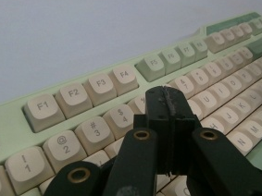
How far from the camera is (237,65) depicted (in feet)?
0.601

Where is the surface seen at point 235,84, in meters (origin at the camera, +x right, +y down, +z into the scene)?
(0.090, -0.012, 0.168)

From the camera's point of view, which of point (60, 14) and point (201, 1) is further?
point (201, 1)

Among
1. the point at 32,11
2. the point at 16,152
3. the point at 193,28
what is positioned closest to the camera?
the point at 16,152

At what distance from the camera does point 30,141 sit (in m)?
0.112

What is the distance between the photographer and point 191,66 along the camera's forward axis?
0.176 metres

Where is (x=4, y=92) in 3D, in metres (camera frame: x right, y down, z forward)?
(-0.100, -0.004, 0.163)

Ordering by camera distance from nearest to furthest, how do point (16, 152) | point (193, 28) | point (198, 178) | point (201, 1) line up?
point (198, 178)
point (16, 152)
point (193, 28)
point (201, 1)

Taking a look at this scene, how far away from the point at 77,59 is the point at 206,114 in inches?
5.12

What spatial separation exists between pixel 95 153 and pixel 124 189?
0.207 ft

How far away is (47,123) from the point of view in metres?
0.117

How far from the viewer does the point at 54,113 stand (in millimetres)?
116

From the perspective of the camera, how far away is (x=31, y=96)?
0.125 metres

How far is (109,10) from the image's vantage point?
267 millimetres

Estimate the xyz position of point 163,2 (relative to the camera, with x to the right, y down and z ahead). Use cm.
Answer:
(5.0, -14.8, 31.0)

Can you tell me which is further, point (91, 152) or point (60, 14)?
point (60, 14)

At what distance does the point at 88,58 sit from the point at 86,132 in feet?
0.358

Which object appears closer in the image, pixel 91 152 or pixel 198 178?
pixel 198 178

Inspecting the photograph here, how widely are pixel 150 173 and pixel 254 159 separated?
110 millimetres

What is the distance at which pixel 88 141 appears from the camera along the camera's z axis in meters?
0.112

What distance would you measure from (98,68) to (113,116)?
8.7cm

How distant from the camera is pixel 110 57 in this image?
0.689 ft
